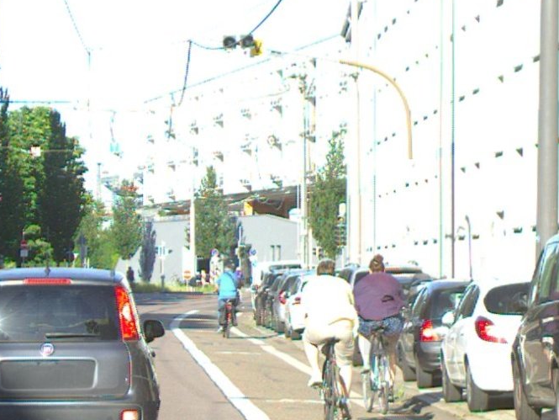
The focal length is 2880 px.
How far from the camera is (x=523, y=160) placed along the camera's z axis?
191ft

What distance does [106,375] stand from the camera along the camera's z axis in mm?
20182

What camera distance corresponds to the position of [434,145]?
254ft

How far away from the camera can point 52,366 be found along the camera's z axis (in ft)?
65.2

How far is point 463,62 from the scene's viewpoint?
227 feet

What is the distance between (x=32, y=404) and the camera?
64.9 feet

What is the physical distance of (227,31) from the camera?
5572 cm

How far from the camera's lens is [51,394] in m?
19.9

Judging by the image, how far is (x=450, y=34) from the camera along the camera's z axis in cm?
7114
